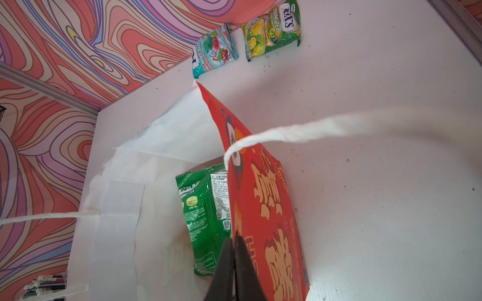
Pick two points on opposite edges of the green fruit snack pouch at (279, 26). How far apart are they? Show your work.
Physical size ≈ 14.0 cm
Opposite edges: (244, 38), (299, 20)
Apparent size = √((299 - 244)² + (38 - 20)²) = 58 px
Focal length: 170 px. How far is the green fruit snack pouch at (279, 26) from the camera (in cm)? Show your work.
Distance = focal length × physical size / apparent size = 170 × 14.0 / 58 = 41.0 cm
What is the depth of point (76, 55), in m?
0.605
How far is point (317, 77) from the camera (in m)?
0.371
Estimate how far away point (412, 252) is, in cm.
23.8
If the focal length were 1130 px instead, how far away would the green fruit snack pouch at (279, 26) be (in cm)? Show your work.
Distance = focal length × physical size / apparent size = 1130 × 14.0 / 58 = 272.8 cm
